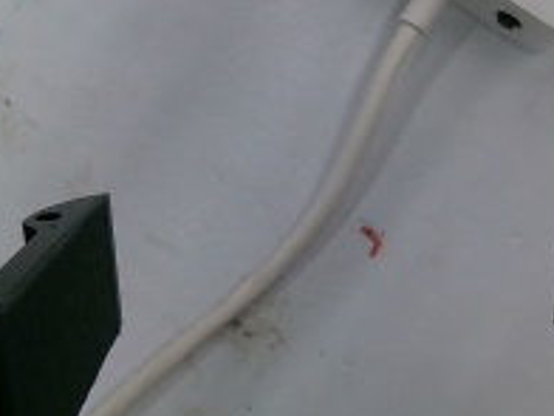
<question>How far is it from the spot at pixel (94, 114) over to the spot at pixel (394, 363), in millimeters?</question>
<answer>Approx. 139 millimeters</answer>
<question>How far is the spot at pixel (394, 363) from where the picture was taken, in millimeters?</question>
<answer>Approx. 218 millimeters</answer>
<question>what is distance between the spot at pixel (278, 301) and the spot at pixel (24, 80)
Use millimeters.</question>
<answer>Approx. 121 millimeters</answer>
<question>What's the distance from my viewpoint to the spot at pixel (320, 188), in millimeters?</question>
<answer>Approx. 212 millimeters</answer>
